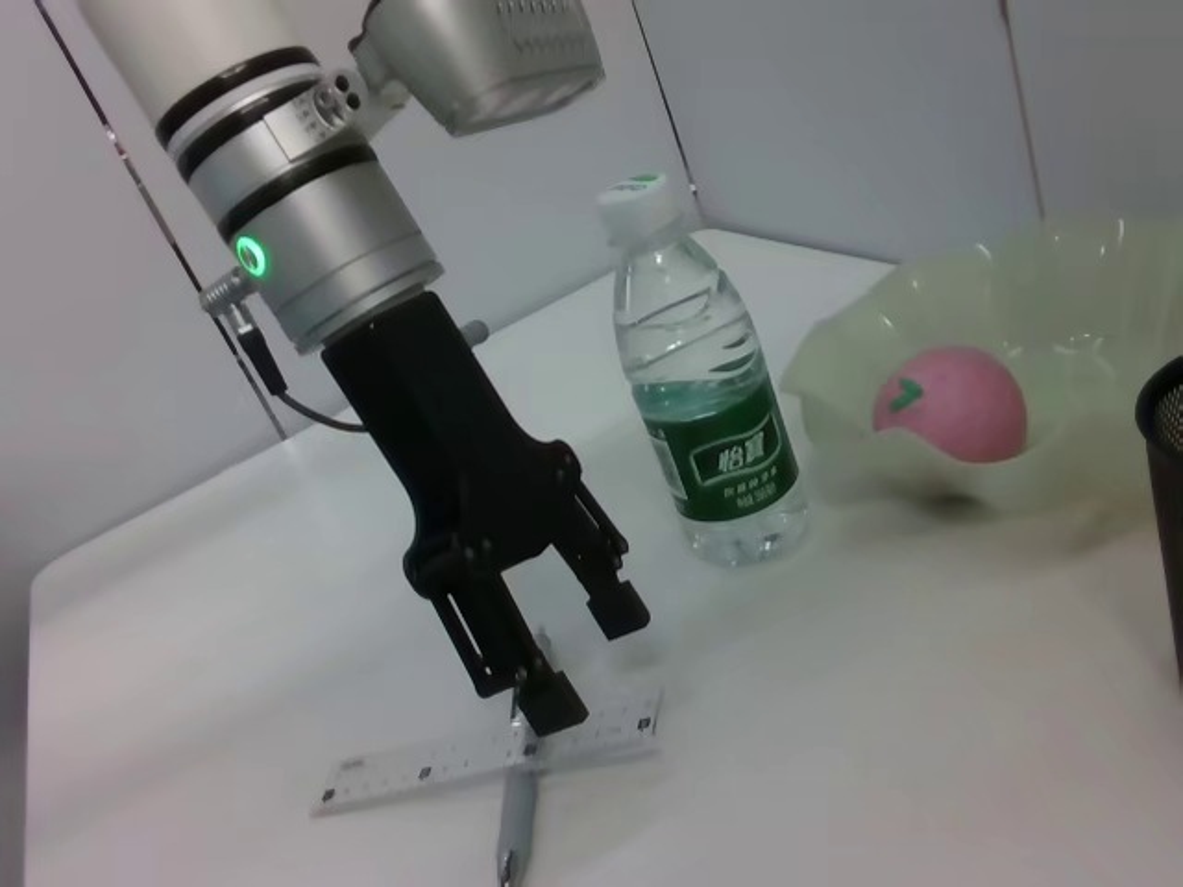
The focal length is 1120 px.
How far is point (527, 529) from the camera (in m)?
0.384
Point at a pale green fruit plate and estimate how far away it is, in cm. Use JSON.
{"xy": [1091, 278], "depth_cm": 56.2}
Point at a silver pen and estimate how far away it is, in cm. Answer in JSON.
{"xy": [520, 814], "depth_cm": 41.8}
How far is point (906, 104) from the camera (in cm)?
67.5
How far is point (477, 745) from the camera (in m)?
0.471
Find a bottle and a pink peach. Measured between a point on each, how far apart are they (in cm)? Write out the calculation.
Bottle: at (712, 396), depth ≈ 47.2 cm
Pink peach: at (952, 405), depth ≈ 47.5 cm
Difference across the image ≈ 10.2 cm
Depth difference = 47.5 - 47.2 = 0.3 cm
Distance = √(difference across the image² + depth difference²) = √(10.2² + 0.3²) = 10.2 cm
